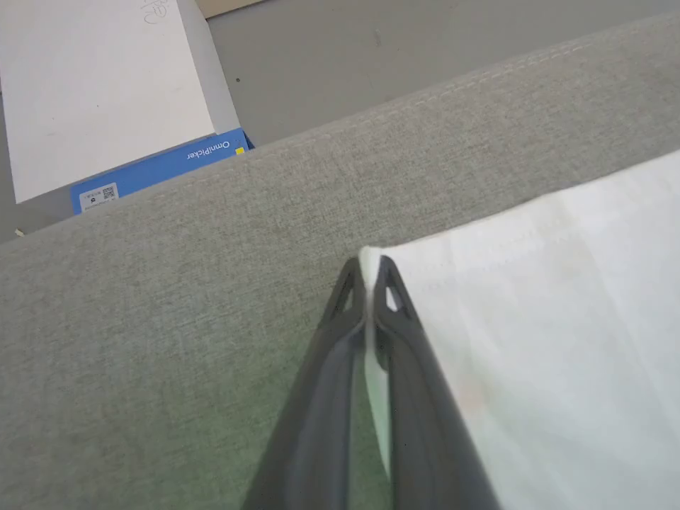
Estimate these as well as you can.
Input: How long would a straight line from the spot at pixel <591, 326> to the spot at pixel <61, 392> be (centimeters)? Round it. Answer in a sentence.
Output: The 3D distance between the spot at pixel <591, 326> and the spot at pixel <61, 392> comes to 18 cm.
Input: camera to the spot at pixel <186, 459> distance pls
(in centimeters) Round it. Answer in a sentence.
Output: Seen from the camera, the spot at pixel <186, 459> lies at a depth of 11 cm.
Input: Need depth of the spot at pixel <16, 287> from the camera. (in centimeters) Round it. Answer in a sentence.
Output: Along the camera's viewing axis, the spot at pixel <16, 287> is 13 cm out.
Input: Tell me the distance between the camera and the spot at pixel <570, 117>. (in centimeters) Round it. Answer in a sentence.
Output: From the viewpoint of this photo, the spot at pixel <570, 117> is 13 cm away.
Input: Distance of the spot at pixel <591, 326> from the lens (centimeters)? Round it. Answer in a sentence.
Output: Looking through the camera, the spot at pixel <591, 326> is about 11 cm away.
Input: I need to know which is nearer the camera, the spot at pixel <90, 222> or the spot at pixel <61, 392>. Answer in a sentence.
Output: Looking at the spot at pixel <90, 222> and the spot at pixel <61, 392>, the camera sits closer to the spot at pixel <61, 392>.
